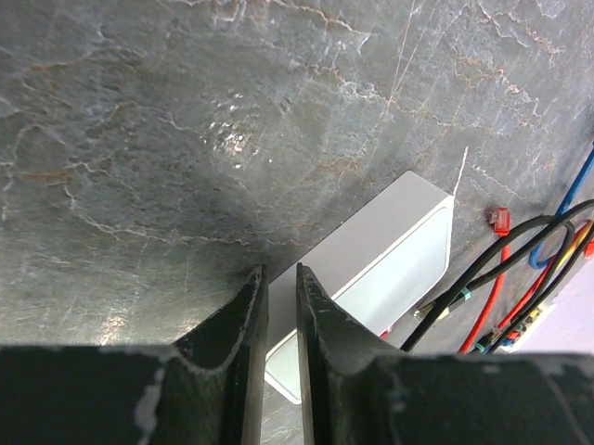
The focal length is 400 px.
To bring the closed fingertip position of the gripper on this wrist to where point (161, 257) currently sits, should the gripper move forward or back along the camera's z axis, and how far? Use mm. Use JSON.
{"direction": "back", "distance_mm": 33}

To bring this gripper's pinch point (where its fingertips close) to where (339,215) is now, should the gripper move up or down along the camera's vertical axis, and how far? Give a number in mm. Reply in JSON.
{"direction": "up", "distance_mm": 22}

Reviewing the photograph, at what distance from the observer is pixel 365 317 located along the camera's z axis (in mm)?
179

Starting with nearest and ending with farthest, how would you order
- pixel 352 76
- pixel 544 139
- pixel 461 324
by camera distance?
pixel 352 76, pixel 544 139, pixel 461 324

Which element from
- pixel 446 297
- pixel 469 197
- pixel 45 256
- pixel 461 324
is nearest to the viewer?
pixel 45 256

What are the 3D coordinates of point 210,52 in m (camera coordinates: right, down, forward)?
(-0.020, -0.039, 0.091)

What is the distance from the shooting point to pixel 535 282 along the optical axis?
493 millimetres

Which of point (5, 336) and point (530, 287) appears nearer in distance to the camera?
point (5, 336)

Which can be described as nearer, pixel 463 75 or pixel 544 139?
pixel 463 75

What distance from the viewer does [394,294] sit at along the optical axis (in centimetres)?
18.6

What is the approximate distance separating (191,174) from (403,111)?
83 mm

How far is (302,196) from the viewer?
14.0cm

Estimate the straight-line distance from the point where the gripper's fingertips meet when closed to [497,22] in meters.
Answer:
0.125

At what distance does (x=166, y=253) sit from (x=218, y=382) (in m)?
0.080

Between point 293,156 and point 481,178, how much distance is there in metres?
0.145

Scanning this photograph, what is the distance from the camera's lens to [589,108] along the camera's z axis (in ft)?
0.898

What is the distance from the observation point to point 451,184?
0.682ft

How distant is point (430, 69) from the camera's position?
0.144 meters

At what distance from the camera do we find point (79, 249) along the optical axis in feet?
0.323

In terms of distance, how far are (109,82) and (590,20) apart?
22.9 centimetres

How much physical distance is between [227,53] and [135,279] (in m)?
0.068

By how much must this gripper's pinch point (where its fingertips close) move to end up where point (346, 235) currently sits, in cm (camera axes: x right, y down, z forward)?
(2.6, -1.4, 1.4)

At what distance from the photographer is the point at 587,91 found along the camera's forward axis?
0.252 m

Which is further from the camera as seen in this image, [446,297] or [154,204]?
[446,297]

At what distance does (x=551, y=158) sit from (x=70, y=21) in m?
0.308

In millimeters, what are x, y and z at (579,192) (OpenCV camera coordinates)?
(277, -30, 398)

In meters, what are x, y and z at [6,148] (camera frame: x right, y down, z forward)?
(-0.057, -0.014, 0.076)
